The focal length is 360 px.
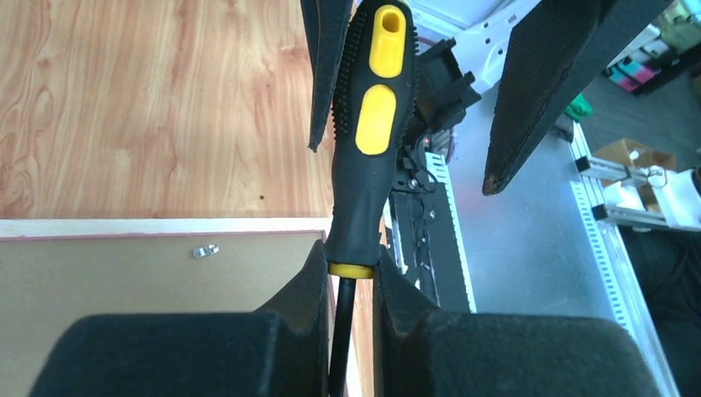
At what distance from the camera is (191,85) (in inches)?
15.86

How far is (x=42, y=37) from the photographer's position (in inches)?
13.61

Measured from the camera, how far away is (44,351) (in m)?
0.260

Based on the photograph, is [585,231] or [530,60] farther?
[585,231]

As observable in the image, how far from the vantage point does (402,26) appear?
0.392 ft

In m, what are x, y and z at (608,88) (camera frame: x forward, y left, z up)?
(3.178, -2.263, 1.028)

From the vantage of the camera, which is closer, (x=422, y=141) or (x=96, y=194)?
(x=96, y=194)

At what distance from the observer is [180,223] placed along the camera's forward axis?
0.335 metres

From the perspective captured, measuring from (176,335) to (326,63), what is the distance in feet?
0.309

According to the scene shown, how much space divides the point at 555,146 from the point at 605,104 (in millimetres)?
2925

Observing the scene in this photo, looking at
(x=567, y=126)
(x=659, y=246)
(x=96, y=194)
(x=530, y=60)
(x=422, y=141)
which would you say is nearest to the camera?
(x=530, y=60)

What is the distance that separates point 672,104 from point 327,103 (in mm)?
5153

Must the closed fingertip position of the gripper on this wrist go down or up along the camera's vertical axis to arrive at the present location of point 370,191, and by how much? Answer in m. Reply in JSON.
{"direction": "up", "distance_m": 0.022}

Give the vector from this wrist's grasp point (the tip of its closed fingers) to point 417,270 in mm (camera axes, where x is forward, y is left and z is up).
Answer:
(308, -78, -69)

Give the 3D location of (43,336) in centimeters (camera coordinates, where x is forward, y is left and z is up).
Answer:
(26.2, 23.3, -10.0)

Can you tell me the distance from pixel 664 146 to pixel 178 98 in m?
4.212

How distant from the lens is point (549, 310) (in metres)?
0.552

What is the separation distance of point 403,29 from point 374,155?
0.044 m

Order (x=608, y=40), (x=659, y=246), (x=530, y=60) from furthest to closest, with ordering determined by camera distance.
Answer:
(x=659, y=246) > (x=530, y=60) > (x=608, y=40)

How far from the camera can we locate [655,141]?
322.3cm

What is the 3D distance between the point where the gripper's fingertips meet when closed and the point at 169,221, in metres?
0.251

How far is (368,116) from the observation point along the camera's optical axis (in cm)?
11.7

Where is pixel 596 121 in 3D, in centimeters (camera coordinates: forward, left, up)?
(280.3, -190.1, 63.7)

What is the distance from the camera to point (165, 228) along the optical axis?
326 mm

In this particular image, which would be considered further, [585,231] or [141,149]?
[585,231]

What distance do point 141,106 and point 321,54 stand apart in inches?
13.41

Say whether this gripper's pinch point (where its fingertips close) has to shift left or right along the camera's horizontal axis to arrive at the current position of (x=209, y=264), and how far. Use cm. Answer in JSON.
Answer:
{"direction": "left", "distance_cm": 14.0}
